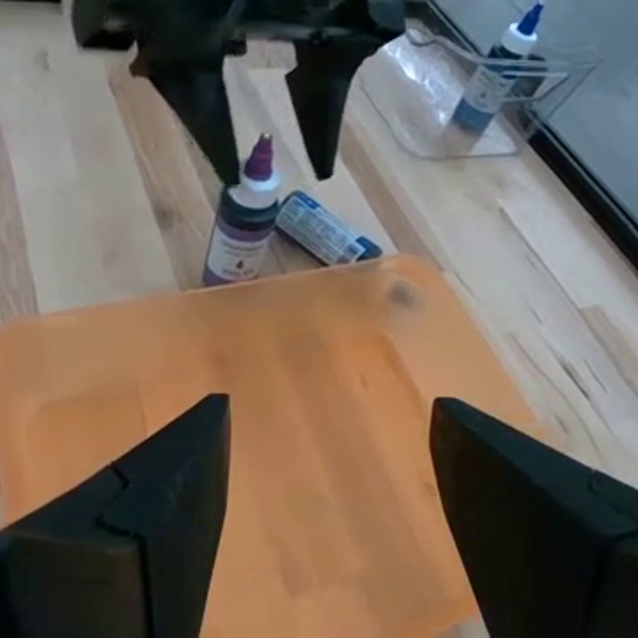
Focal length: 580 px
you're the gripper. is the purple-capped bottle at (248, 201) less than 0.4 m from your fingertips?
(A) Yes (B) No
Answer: A
